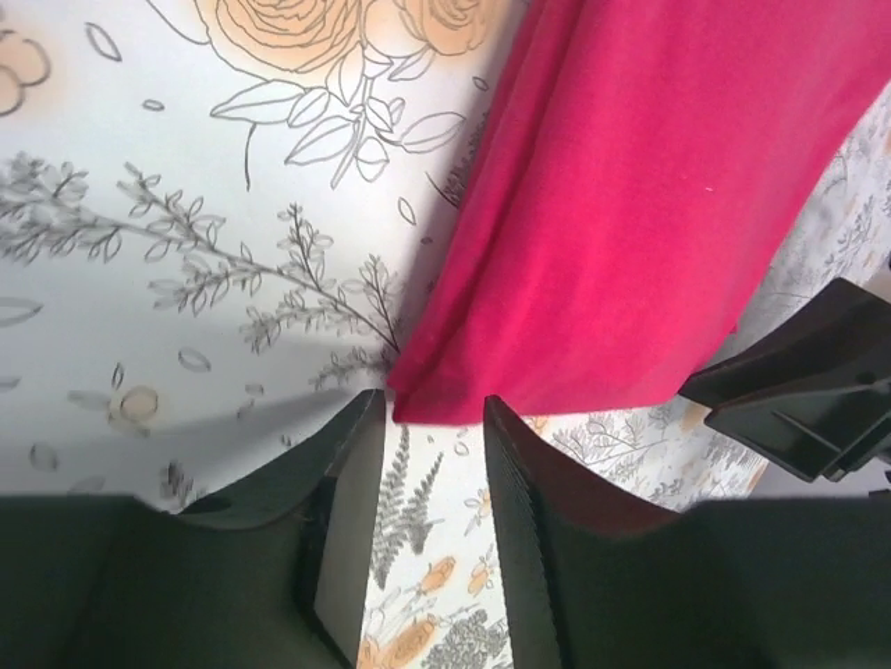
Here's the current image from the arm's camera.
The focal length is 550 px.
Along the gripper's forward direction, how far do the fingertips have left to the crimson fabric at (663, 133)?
6.3 centimetres.
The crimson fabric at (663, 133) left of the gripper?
No.
